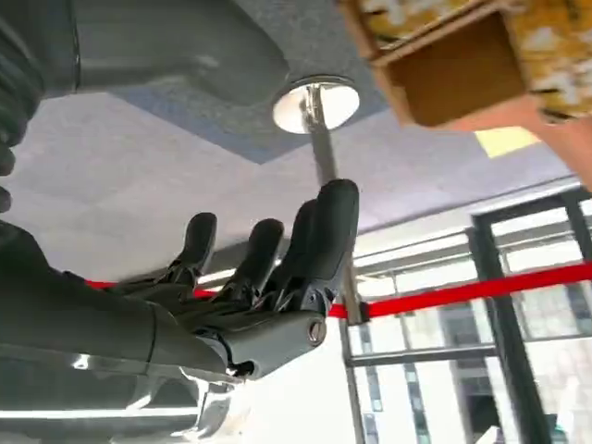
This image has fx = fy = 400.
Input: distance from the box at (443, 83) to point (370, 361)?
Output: 253.9 cm
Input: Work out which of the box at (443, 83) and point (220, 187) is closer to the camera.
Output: the box at (443, 83)
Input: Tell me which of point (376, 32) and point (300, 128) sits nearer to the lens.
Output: point (376, 32)
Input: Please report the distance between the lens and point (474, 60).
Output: 13.1 cm
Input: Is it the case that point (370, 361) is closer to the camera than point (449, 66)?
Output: nope
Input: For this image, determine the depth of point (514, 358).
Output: 222.5 cm
